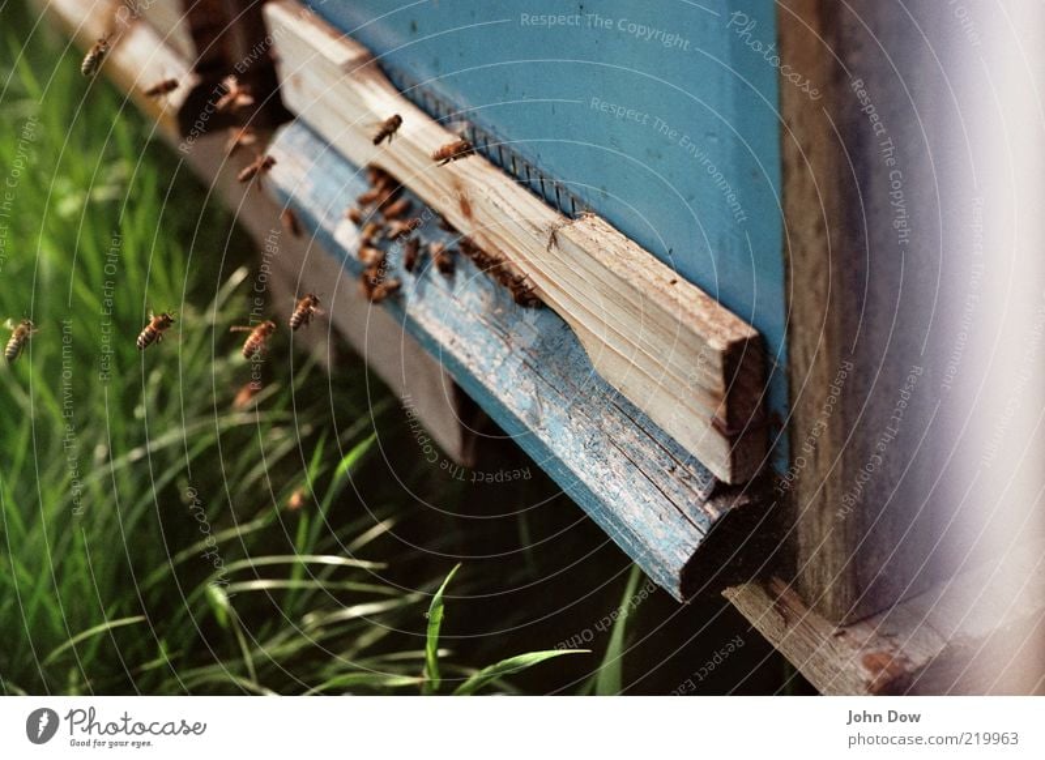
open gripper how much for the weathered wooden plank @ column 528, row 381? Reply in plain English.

The span of the weathered wooden plank @ column 528, row 381 from edge to edge is 6.3 cm.

